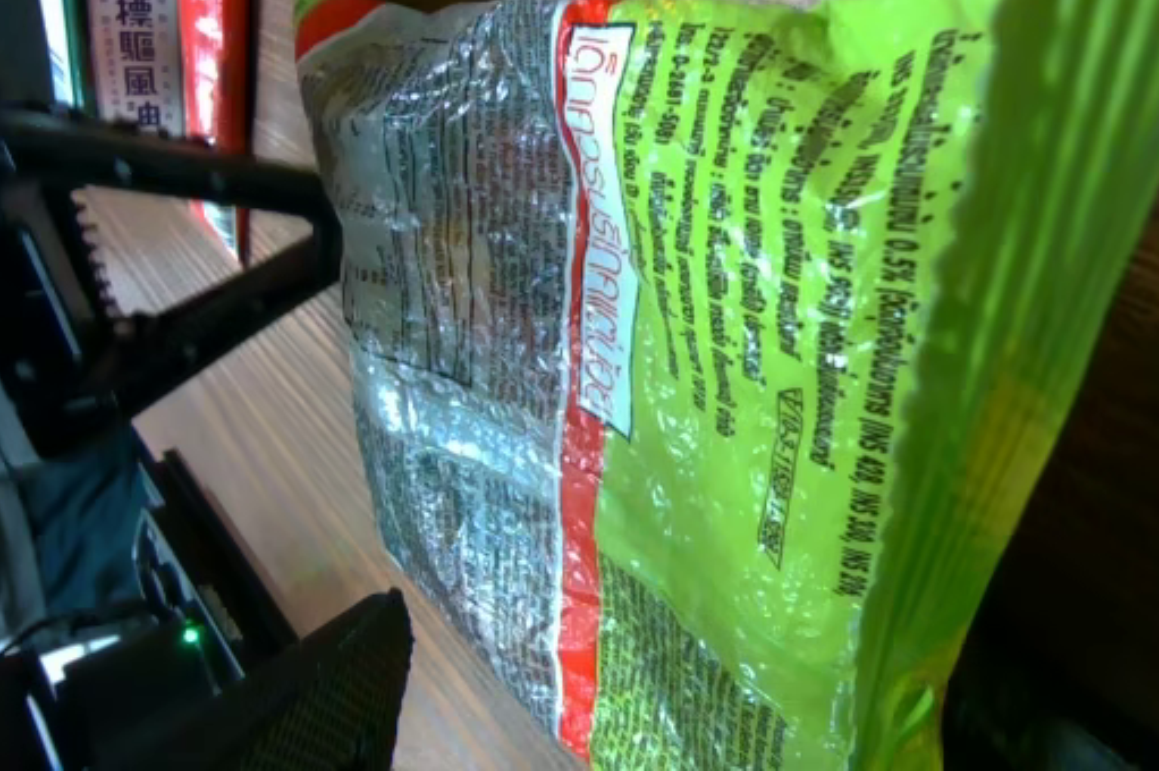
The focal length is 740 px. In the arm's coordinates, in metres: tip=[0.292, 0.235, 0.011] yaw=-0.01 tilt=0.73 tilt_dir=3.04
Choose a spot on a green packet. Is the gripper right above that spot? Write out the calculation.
Green packet: pixel (745, 227)
Where the gripper would land: (783, 541)
Error right in the image: about 0.012 m (as if seen from straight overhead; perspective puts the point's pixel left of the landing spot)
Error up in the image: about 0.054 m
Image right, in the arm's axes = (cos(yaw), sin(yaw)) = (cos(-0.01), sin(-0.01)) = (1.000, -0.010)
Image up, in the arm's axes = (-sin(yaw), cos(yaw)) = (0.010, 1.000)
Move = error right * image right + error up * image up = 0.012 * (1.000, -0.010) + 0.054 * (0.010, 1.000) = (0.013, 0.054) m
Goal = tip + move = (0.292, 0.235) + (0.013, 0.054) = (0.305, 0.289) m
Distance to move = sqrt(0.013^2 + 0.054^2) = 0.056 m
Lined up (within 0.02 m)? 0.056 >= 0.02, so no
